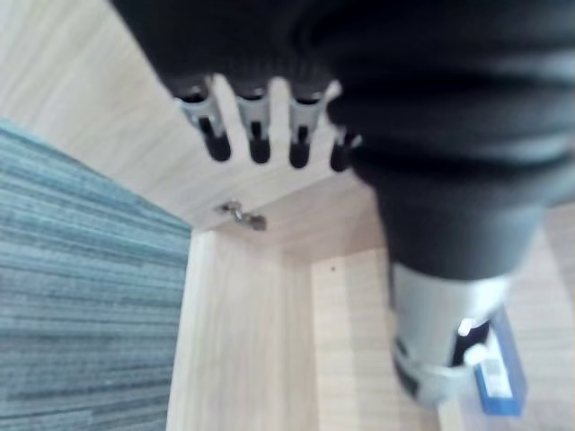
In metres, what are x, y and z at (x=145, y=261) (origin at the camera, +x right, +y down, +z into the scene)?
(-0.274, 0.073, 0.502)

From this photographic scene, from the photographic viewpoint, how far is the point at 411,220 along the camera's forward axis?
6.7 cm

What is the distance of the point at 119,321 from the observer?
446 mm

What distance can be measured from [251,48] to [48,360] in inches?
19.73

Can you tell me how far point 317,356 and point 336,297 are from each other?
0.503 ft

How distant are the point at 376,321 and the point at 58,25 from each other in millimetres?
688

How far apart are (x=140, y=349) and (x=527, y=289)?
0.682 meters

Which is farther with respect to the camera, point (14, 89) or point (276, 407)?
point (276, 407)

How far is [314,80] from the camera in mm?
69

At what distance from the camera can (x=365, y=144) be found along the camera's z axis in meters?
0.063

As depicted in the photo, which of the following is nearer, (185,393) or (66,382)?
(66,382)

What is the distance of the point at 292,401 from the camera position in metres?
0.597

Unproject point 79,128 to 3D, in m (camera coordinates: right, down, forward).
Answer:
(-0.276, -0.120, 0.351)

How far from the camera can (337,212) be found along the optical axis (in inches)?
18.73

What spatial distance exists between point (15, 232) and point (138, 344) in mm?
244

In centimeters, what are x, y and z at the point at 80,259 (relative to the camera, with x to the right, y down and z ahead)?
(-33.4, 5.9, 42.6)

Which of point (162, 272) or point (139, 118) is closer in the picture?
point (139, 118)

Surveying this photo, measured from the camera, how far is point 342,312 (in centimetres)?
67.9

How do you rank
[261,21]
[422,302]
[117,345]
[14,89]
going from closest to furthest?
[261,21]
[422,302]
[14,89]
[117,345]

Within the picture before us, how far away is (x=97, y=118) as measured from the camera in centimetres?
33.4

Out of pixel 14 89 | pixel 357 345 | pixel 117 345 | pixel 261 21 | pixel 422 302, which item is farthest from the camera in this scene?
pixel 357 345

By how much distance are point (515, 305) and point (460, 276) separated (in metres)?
0.557

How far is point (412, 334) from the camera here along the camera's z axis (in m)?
0.101
